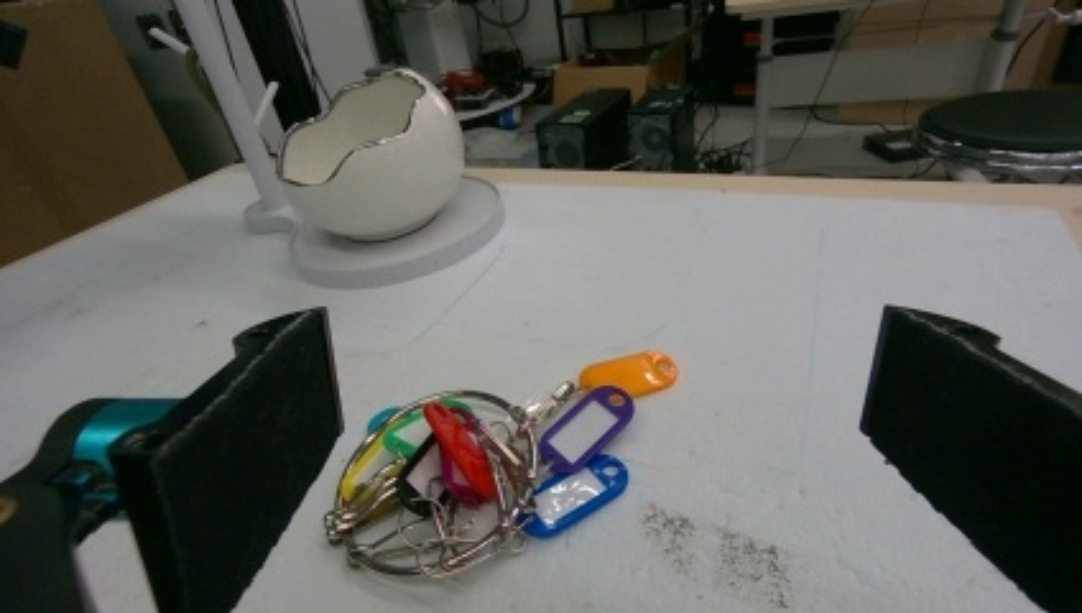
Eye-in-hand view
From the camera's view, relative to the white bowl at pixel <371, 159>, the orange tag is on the right.
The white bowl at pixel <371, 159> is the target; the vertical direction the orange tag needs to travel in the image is up.
